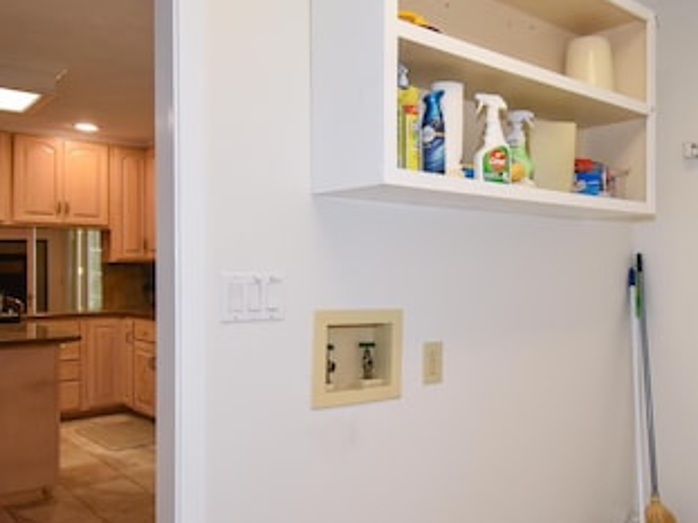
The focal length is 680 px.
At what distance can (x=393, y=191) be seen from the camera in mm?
1711

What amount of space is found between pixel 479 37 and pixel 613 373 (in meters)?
1.39

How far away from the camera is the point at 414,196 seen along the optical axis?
181 centimetres

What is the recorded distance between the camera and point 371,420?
188 centimetres

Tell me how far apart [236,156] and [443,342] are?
83cm

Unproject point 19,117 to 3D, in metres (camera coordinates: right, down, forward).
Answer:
(-2.30, -1.01, 5.30)

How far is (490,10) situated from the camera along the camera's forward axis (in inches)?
88.0

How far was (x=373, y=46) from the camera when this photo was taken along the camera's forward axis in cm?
159

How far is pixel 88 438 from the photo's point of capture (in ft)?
17.6

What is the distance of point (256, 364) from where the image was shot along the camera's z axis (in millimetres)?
1666

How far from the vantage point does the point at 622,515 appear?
2.61 meters

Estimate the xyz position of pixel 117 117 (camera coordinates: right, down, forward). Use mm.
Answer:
(-1643, -1034, 5317)

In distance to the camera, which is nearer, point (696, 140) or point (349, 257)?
point (349, 257)

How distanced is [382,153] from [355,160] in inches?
3.8

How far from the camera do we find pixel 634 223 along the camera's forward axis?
269 cm

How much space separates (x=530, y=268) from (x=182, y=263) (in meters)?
1.23

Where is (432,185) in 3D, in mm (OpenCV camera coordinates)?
(206, -182, 1629)

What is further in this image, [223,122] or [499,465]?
[499,465]

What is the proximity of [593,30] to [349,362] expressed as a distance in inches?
61.4

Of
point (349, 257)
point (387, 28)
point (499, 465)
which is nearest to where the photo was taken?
point (387, 28)

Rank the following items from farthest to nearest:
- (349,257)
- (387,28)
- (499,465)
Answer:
(499,465), (349,257), (387,28)

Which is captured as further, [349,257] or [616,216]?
[616,216]

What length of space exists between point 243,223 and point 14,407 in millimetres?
2823
